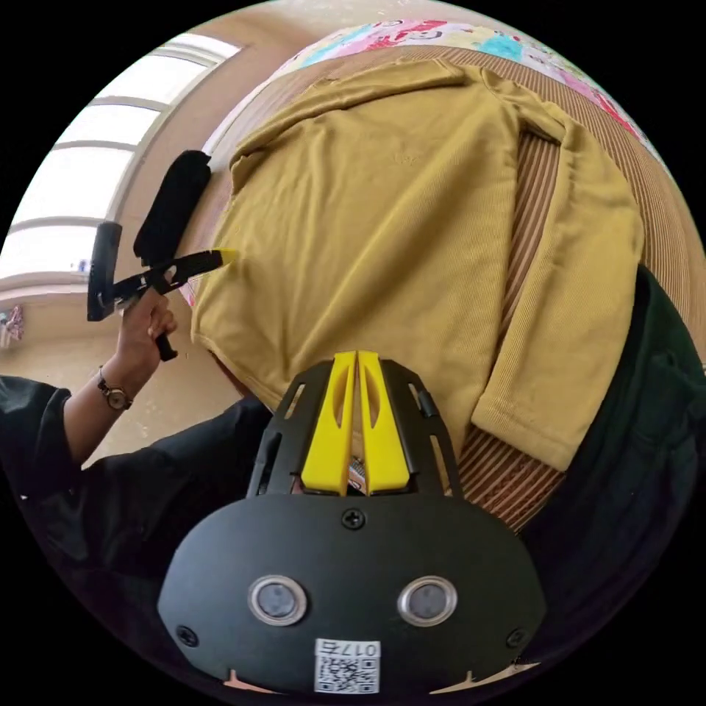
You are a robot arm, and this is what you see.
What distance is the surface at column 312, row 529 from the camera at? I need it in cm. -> 4.2
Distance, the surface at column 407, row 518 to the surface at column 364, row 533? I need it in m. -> 0.012
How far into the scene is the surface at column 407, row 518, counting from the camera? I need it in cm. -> 4.4
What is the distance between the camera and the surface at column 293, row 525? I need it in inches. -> 1.7
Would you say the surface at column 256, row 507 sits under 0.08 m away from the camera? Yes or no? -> Yes
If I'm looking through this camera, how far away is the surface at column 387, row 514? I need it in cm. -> 4.5
